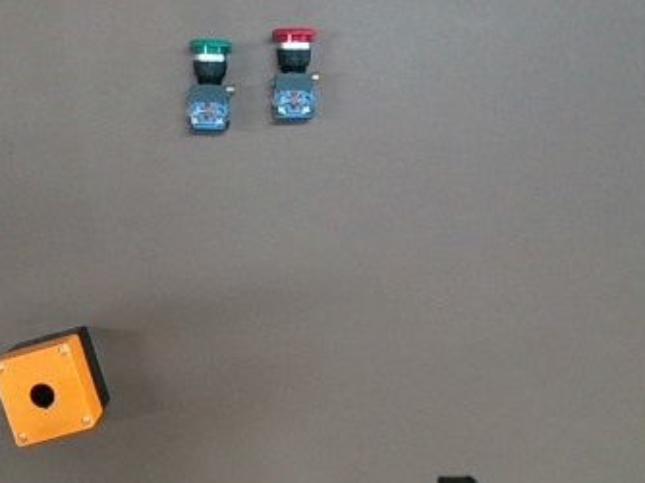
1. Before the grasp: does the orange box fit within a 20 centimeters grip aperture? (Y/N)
Y
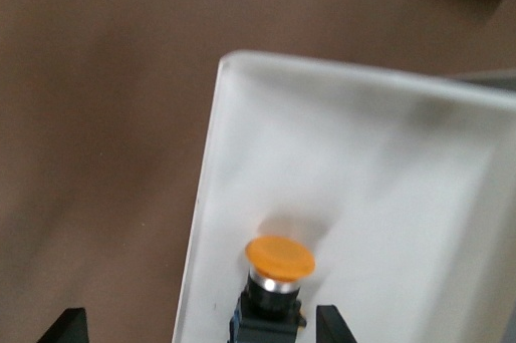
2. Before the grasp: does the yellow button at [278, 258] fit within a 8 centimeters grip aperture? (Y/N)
Y
